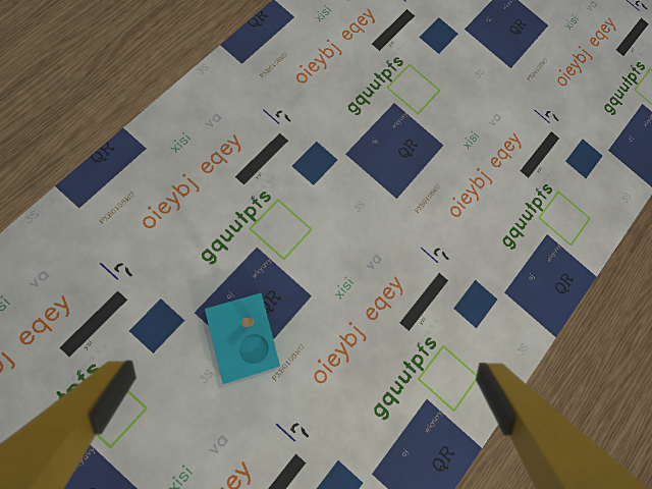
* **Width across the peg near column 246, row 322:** 0.008 metres
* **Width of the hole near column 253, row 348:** 0.029 metres
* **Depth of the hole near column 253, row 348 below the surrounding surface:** 0.006 metres
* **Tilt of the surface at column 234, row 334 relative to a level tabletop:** 0 deg
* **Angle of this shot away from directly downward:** 13 deg
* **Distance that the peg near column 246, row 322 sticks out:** 0.043 metres
